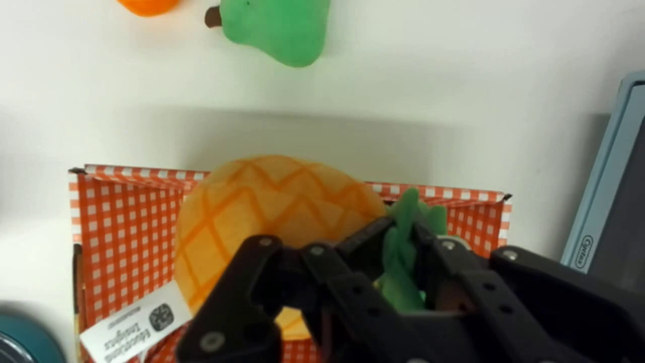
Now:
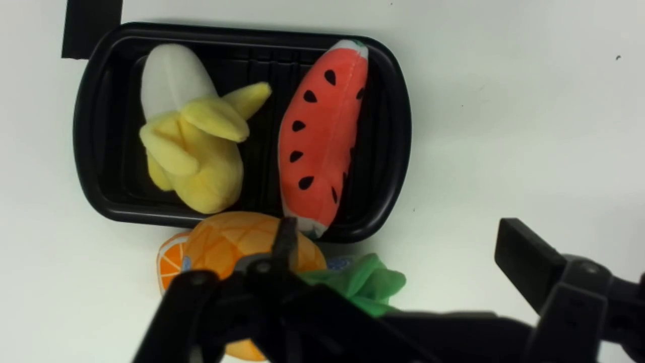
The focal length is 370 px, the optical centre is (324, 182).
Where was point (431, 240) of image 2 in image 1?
out of view
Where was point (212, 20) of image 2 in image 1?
out of view
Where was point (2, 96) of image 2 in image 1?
out of view
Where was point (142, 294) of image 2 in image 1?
[96, 19]
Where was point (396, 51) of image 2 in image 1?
out of view
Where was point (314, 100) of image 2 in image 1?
out of view
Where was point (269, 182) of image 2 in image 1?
out of view
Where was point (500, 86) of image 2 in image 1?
out of view
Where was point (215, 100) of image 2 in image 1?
out of view
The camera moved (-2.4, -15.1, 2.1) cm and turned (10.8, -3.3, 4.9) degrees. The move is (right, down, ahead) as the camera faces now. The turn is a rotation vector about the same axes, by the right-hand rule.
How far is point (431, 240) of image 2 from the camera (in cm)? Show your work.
In image 1: out of view, so can't triangulate
Depth: about 29.4 cm
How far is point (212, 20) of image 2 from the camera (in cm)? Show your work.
In image 1: out of view, so can't triangulate
Depth: about 30.9 cm
